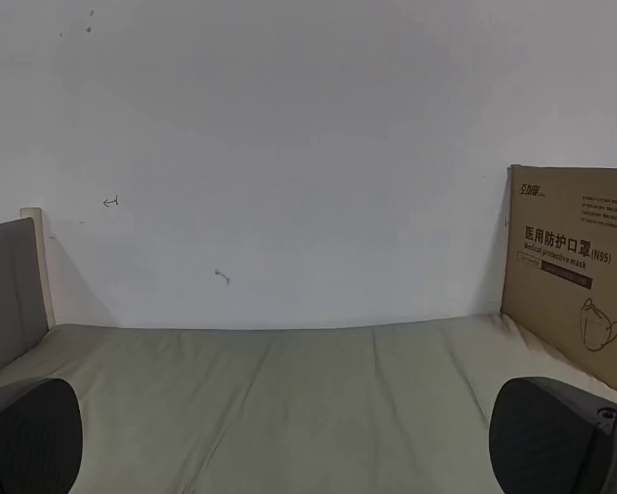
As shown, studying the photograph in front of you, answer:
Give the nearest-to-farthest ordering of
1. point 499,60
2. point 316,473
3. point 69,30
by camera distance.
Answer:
point 316,473
point 69,30
point 499,60

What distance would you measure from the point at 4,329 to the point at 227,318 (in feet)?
2.125

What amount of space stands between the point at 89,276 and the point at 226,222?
0.478 meters

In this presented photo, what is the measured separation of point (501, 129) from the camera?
1.052 meters

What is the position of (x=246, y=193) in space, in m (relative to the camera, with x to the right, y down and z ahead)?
(-0.173, -0.151, 1.020)

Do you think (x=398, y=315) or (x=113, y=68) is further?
(x=398, y=315)

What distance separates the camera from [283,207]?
1.038 metres

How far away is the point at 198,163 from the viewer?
3.253 feet

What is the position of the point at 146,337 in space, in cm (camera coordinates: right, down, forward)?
(-46.9, 27.3, 99.7)

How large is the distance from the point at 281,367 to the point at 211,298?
33.2cm

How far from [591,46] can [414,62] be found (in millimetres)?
819

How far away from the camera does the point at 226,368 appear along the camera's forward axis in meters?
0.852

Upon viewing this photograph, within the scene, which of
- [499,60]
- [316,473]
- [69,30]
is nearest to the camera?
[316,473]

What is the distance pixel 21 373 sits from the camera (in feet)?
2.297

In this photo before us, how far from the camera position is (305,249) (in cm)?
106.9

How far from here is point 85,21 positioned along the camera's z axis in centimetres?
85.7

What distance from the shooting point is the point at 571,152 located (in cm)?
109.1

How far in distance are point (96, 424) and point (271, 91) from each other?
0.925 m

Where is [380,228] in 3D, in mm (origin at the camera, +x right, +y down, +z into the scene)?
(213, -52, 1079)

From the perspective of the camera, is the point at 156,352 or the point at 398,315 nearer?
the point at 156,352

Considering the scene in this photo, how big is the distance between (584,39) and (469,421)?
4.568 ft

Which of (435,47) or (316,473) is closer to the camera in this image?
(316,473)

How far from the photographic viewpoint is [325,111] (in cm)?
99.3
